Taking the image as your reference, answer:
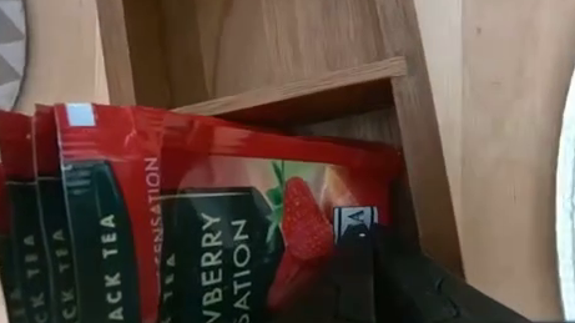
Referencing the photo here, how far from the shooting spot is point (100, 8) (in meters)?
0.120

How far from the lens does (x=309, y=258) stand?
0.090 metres

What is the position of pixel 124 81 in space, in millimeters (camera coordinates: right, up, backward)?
(-45, 22, -117)

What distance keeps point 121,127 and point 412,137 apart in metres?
0.058

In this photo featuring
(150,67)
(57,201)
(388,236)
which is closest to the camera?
(57,201)

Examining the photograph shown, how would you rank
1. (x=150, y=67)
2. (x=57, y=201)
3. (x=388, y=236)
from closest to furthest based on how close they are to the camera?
(x=57, y=201) < (x=388, y=236) < (x=150, y=67)

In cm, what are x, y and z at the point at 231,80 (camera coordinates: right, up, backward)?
(-1.7, 2.5, -12.9)

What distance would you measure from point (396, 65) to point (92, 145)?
0.062 metres

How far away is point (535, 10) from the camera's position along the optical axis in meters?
0.101

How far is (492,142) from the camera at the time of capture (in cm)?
10.6

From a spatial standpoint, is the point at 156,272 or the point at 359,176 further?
the point at 359,176

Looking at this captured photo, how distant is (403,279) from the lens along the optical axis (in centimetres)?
7.1

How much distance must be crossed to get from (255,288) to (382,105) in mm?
59

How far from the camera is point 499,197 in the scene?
4.20 inches

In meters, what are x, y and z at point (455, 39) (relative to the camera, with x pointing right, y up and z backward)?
(0.046, 0.034, -0.107)

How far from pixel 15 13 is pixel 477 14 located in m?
0.153

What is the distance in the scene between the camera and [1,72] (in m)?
0.153

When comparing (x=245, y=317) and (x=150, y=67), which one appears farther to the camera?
(x=150, y=67)

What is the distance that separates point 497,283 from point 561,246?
0.065ft

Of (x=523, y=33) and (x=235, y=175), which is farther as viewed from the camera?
(x=523, y=33)

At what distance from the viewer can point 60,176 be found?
6.7cm

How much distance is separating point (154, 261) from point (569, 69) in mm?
110

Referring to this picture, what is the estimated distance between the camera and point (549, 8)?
0.100 m
